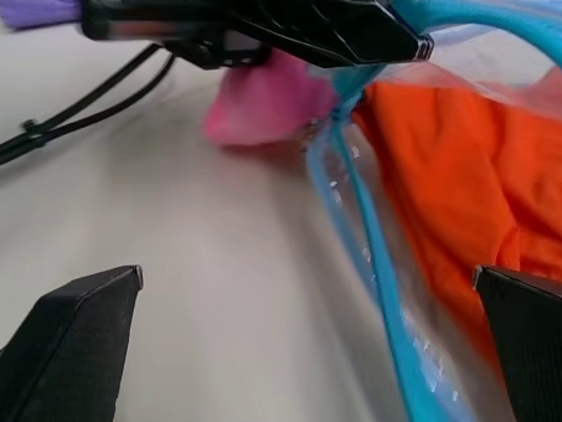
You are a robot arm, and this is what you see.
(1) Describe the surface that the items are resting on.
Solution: The items are on a plain, pale, off-white surface.
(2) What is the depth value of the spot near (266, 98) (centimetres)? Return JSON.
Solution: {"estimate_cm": 22.1}
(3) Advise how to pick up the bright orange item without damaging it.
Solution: Pinch a loose fold gently and lift it slowly so that it doesn't snag or tear.
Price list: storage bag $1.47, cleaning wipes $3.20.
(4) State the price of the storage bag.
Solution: The storage bag costs $1.47.
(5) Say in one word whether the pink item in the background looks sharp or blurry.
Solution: Blurry
